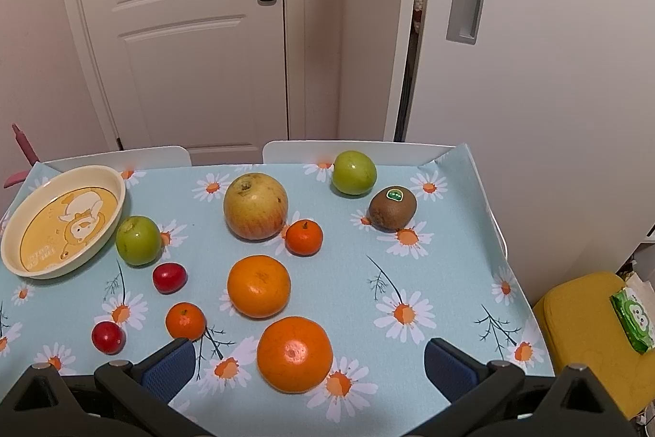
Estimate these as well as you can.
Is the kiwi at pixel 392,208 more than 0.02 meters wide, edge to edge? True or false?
true
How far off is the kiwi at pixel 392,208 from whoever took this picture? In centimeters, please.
38.6 centimeters
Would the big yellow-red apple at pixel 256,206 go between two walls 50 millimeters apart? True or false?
false
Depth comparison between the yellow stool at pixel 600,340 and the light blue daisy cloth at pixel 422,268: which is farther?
the yellow stool
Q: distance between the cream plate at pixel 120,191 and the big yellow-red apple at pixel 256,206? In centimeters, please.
19.6 centimeters
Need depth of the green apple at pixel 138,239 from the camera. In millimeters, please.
347 millimeters
